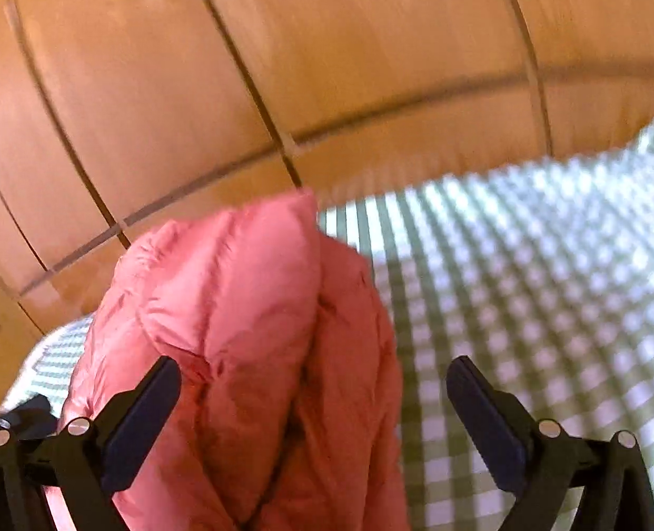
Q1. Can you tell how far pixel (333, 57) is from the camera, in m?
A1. The camera is 0.368 m from pixel (333, 57).

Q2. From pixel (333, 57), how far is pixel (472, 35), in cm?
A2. Just about 19.5 cm.

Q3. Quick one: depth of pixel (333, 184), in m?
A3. The depth is 0.470 m.

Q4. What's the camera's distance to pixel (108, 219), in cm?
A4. The depth is 52.7 cm.

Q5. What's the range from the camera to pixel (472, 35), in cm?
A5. Approximately 31.9 cm.

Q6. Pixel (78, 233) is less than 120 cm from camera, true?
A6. yes

